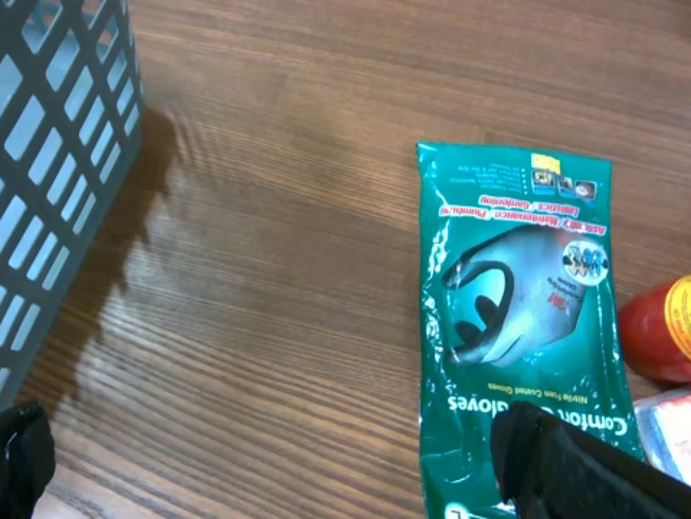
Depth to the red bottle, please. 262 millimeters
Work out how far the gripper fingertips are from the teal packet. 255 millimeters
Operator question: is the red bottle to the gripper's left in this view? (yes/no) No
